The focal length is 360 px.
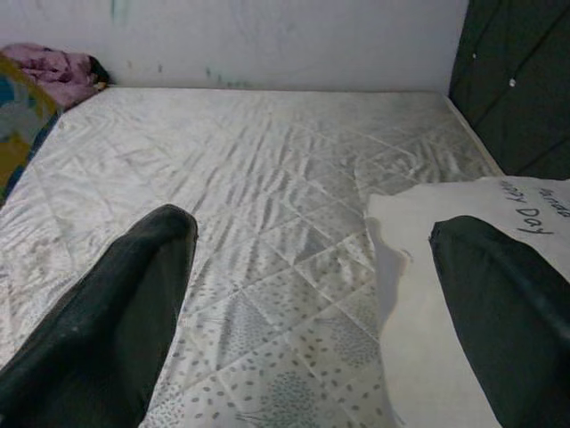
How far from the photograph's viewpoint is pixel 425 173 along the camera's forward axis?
813 millimetres

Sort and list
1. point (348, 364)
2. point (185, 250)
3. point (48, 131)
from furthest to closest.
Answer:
point (348, 364) → point (48, 131) → point (185, 250)

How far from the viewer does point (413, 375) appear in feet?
1.061

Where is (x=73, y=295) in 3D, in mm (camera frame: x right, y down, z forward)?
(-35, 14, 60)

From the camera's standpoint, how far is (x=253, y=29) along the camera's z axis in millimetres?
1206

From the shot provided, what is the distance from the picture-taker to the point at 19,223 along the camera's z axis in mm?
700

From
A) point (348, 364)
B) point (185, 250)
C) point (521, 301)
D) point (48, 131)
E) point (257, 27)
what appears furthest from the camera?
point (257, 27)

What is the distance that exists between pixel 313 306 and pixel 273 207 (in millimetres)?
250

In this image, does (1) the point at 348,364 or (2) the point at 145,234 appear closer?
(2) the point at 145,234

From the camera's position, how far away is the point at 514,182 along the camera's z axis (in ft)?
1.659

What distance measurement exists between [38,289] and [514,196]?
690 millimetres

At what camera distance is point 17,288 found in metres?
0.563

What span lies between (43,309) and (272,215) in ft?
1.290

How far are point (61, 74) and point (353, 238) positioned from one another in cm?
124.1

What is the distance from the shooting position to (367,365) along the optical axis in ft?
1.487

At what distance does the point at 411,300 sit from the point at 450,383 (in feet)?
0.311

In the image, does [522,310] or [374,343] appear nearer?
[522,310]

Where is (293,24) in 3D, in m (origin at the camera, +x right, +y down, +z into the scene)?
(0.028, -0.604, 1.176)

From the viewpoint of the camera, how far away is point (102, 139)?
99.4 cm

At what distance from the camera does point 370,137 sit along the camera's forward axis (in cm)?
96.2

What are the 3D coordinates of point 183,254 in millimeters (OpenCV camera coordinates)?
(-25, 11, 89)

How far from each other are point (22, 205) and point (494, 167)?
1.015 metres

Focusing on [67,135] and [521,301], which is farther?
[67,135]
